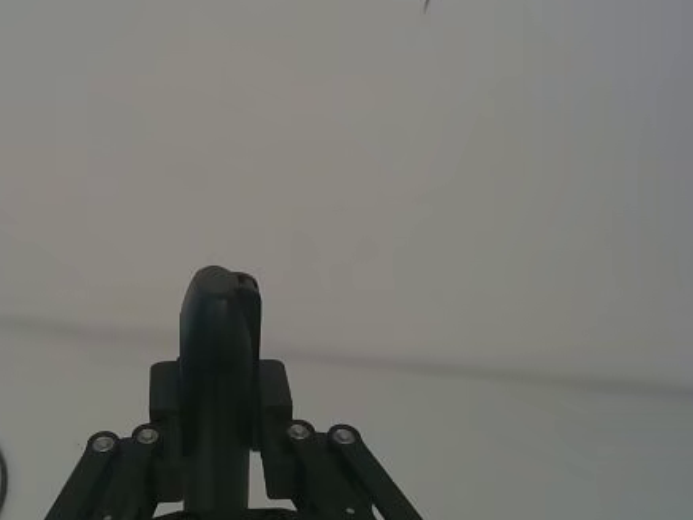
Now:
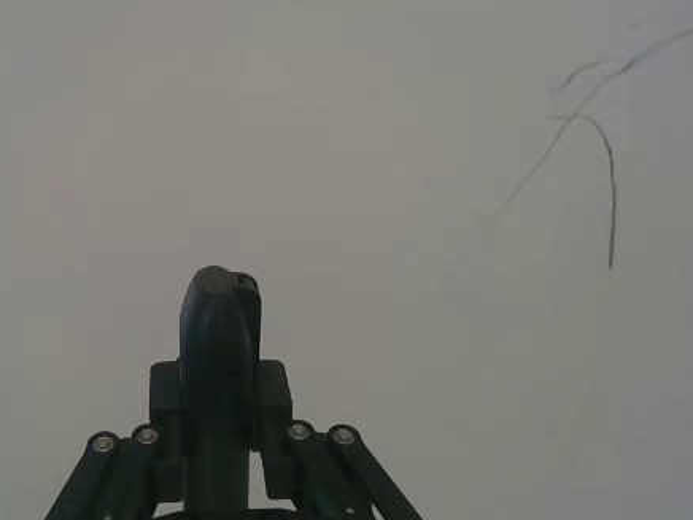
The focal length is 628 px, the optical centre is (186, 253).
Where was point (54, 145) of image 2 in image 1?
out of view
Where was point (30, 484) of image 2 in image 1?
out of view
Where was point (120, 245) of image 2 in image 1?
out of view
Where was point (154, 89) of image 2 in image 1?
out of view
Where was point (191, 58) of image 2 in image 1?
out of view
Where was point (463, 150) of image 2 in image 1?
out of view
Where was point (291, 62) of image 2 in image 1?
out of view
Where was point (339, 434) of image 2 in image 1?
on the gripper
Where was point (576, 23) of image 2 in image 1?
out of view
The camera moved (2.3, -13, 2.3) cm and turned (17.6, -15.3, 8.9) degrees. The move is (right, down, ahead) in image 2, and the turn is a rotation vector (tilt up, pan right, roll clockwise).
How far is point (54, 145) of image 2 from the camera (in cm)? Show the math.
Match in image 1: out of view, so can't triangulate
Depth ≈ 46.0 cm
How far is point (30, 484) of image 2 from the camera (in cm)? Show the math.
Match in image 1: out of view, so can't triangulate
Depth ≈ 52.9 cm
